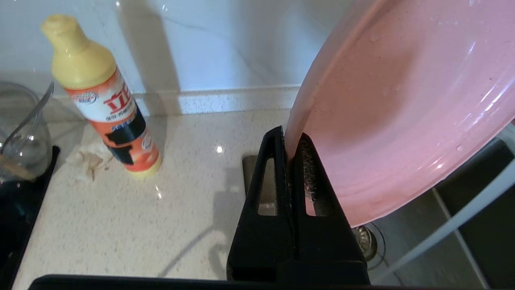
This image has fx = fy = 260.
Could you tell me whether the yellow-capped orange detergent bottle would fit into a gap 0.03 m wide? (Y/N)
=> N
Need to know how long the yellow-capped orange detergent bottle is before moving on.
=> My estimate is 0.223 m.
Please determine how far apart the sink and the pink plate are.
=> 0.570 m or so.
